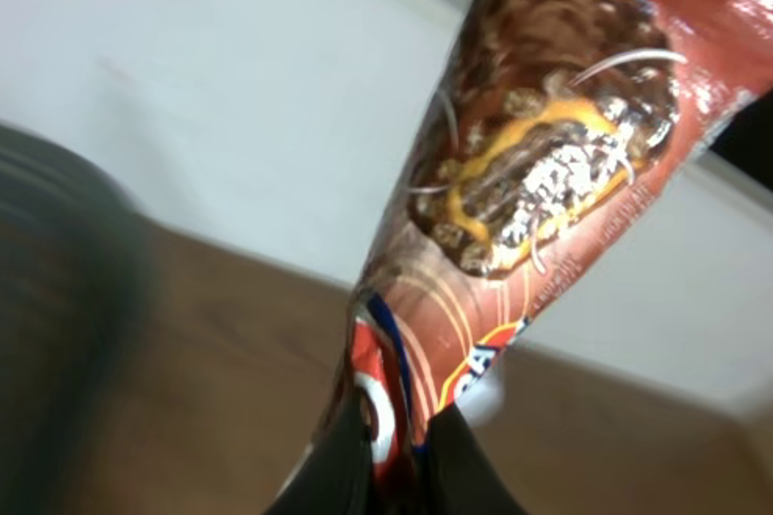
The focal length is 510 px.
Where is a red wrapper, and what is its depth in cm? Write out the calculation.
Location: (623, 44)
Opposite edges: (438, 86), (605, 248)
Size in the image = √((605 - 438)² + (248 - 86)²) = 233 px
Physical size ≈ 3.8 cm
Distance from the camera = focal length × physical size / size in the image = 510 × 3.8 / 233 = 8.3 cm
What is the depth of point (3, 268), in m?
0.251
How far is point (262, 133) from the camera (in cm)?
51.0
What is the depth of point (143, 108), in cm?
48.1
